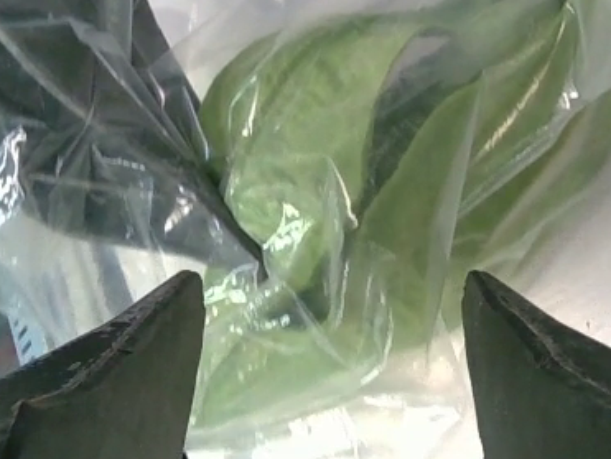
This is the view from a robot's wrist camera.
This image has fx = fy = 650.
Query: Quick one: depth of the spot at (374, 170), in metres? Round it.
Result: Close to 0.15 meters.
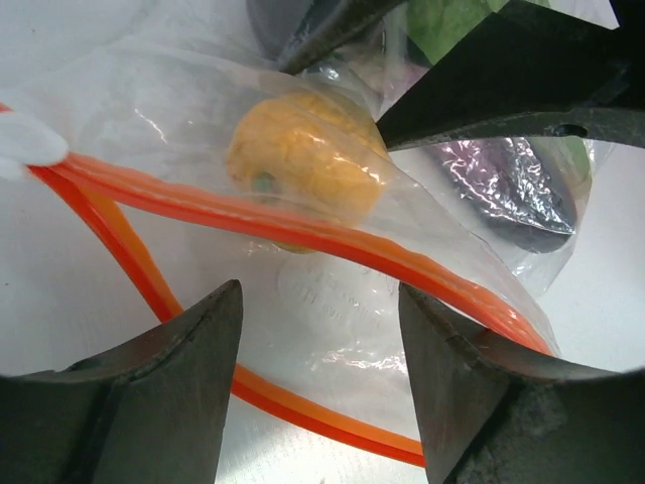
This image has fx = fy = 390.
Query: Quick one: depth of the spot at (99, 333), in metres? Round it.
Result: Close to 0.13 meters.
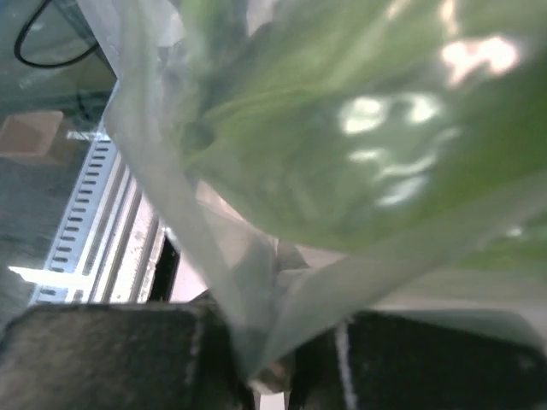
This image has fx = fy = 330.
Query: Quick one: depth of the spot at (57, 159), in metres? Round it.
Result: Close to 0.40 meters.
